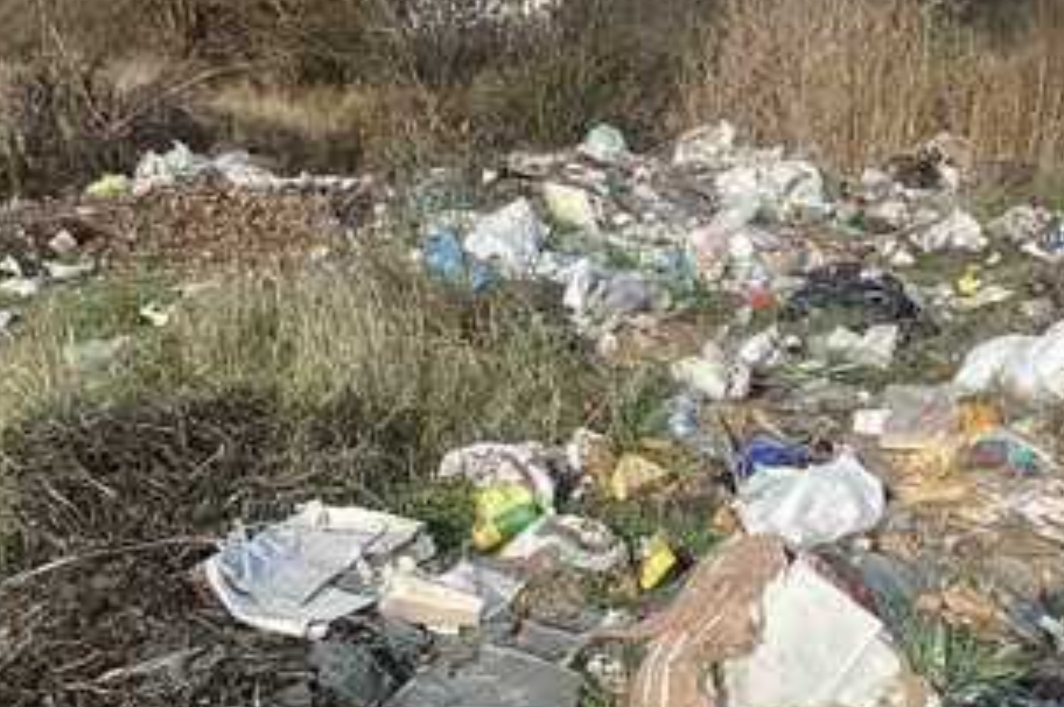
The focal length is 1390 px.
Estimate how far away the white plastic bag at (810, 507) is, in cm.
309.4
